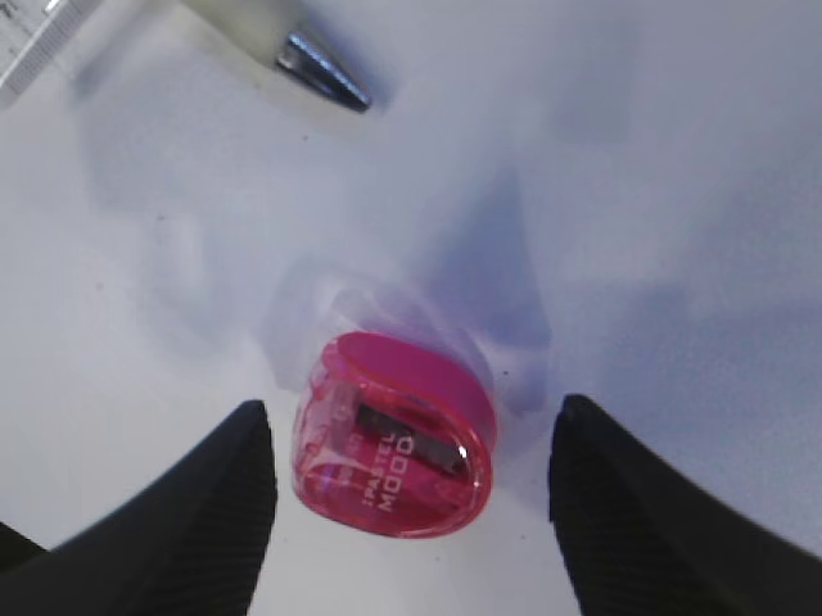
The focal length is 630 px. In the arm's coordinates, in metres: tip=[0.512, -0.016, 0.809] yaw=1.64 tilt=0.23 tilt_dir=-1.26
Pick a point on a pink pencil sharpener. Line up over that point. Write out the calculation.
Pink pencil sharpener: at (392, 453)
Where the gripper would land: (407, 415)
Gap right in the picture ≈ -0.002 m
Gap up in the picture ≈ -0.006 m
Picture right, in the arm's axes = (cos(yaw), sin(yaw)) = (cos(1.64), sin(1.64)) = (-0.069, 0.998)
Picture up, in the arm's axes = (-sin(yaw), cos(yaw)) = (-0.998, -0.069)
Move = gap right × picture right + gap up × picture up = -0.002 × (-0.069, 0.998) + (-0.006) × (-0.998, -0.069) = (0.006, -0.002) m
Goal = tip + move = (0.512, -0.016) + (0.006, -0.002) = (0.518, -0.018) m
Length of the move = √(0.006² + (-0.002)²) = 0.006 m
Already lined up (within 0.02 m)? 0.006 < 0.02, so yes
